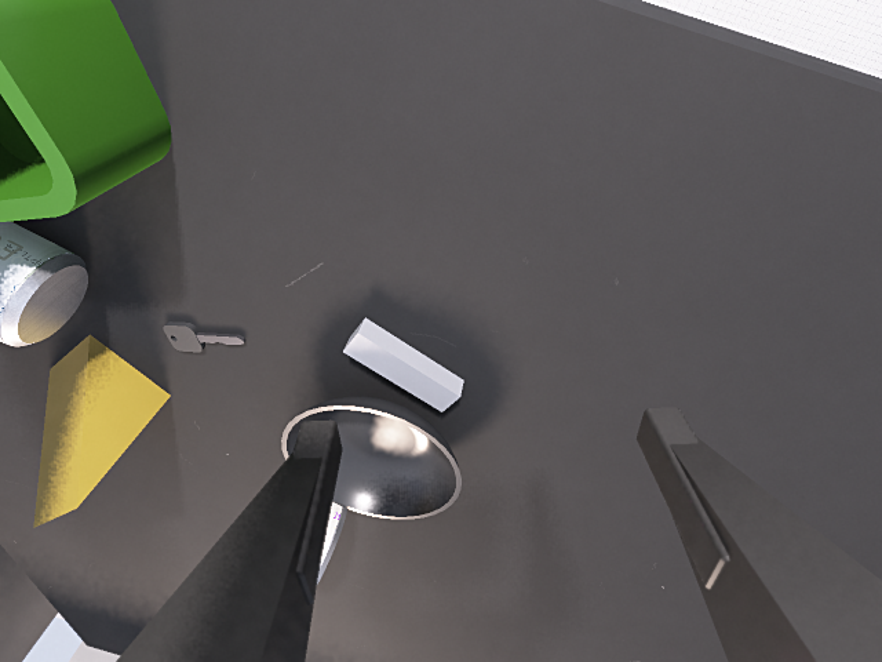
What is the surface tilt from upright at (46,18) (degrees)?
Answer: approx. 0°
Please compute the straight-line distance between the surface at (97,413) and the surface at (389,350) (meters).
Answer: approx. 0.186 metres
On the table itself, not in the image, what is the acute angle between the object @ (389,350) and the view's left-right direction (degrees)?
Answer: approx. 35°
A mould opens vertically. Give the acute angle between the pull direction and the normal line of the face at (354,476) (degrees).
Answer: approx. 45°
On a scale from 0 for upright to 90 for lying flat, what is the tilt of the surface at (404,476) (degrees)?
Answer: approx. 54°
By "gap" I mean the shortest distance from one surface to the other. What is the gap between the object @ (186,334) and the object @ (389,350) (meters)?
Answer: approx. 0.064 metres
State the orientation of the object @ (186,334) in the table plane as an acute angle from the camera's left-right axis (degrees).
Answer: approx. 5°
